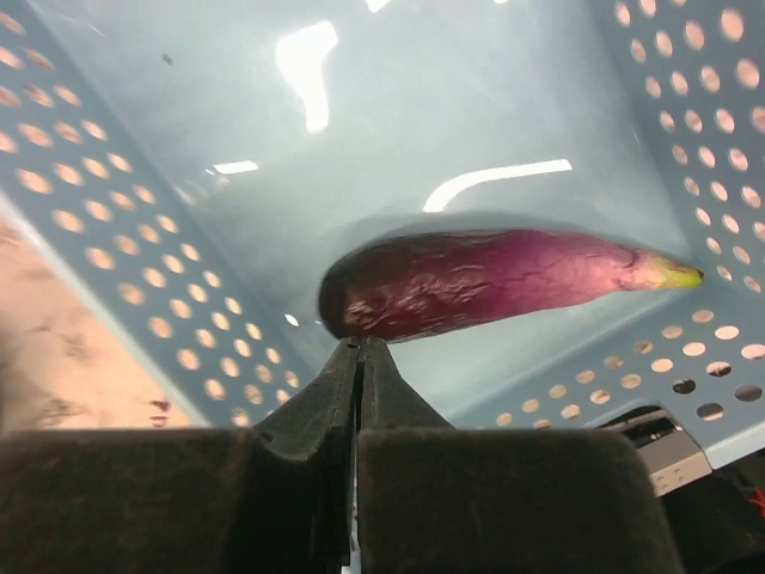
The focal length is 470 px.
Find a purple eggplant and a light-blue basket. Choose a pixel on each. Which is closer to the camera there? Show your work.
Purple eggplant: pixel (478, 281), depth: about 20.4 cm
Light-blue basket: pixel (145, 239), depth: about 17.9 cm
Depths: 17.9 < 20.4
Closer to the camera: light-blue basket
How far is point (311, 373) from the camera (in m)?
0.242
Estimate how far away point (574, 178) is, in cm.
21.1
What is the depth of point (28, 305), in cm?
23.6
